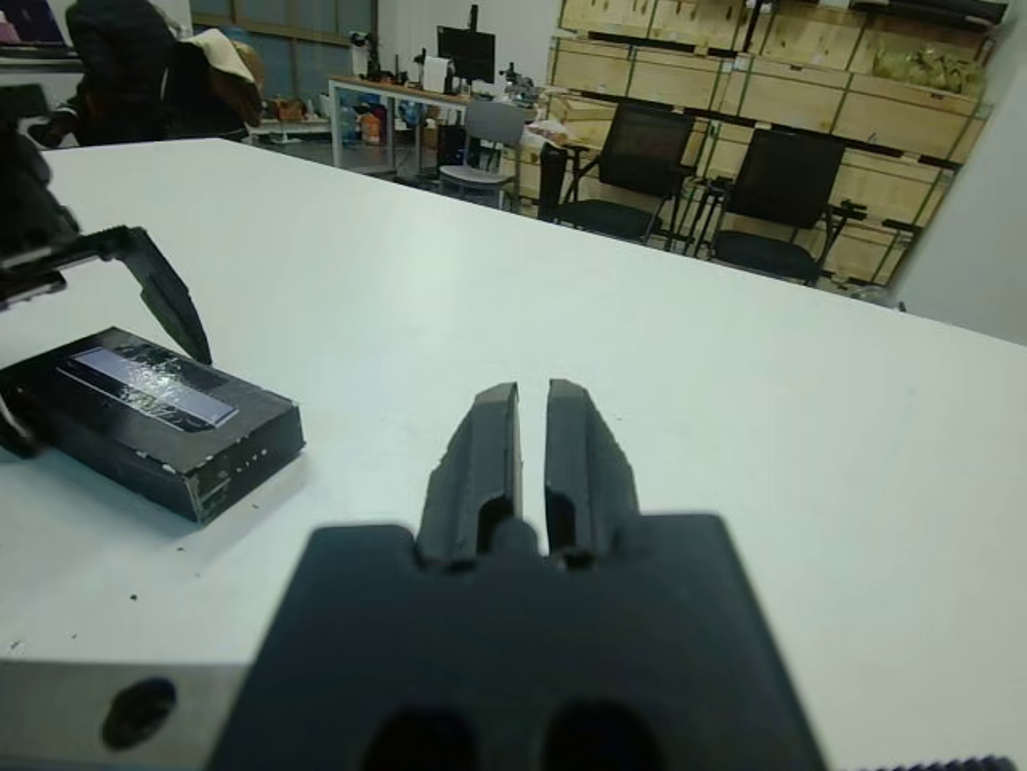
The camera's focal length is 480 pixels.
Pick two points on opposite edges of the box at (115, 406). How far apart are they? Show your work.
True size ≈ 12.2 cm
Edge pixels: (17, 364), (272, 474)
Size in pixels = √((272 - 17)² + (474 - 364)²) = 278 px
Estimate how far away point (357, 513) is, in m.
0.192
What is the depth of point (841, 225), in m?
2.201
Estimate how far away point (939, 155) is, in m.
2.113
